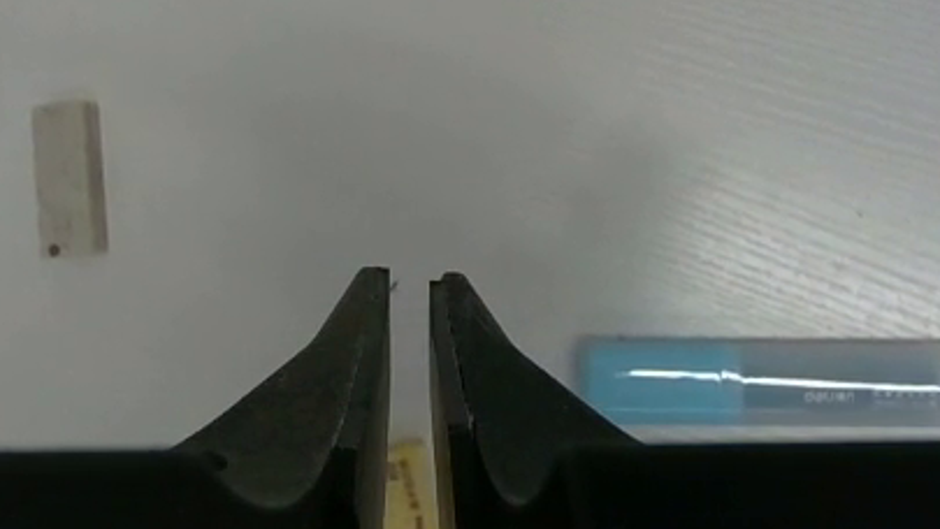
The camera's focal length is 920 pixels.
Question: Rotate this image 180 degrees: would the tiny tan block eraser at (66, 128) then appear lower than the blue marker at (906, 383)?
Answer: Yes

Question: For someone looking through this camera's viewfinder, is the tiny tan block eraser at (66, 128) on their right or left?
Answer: Left

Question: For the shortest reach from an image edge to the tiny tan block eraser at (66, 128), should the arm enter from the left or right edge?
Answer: Left

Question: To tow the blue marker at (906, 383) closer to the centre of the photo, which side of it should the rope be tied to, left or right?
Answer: Left

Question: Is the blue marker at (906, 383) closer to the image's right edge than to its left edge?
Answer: Yes

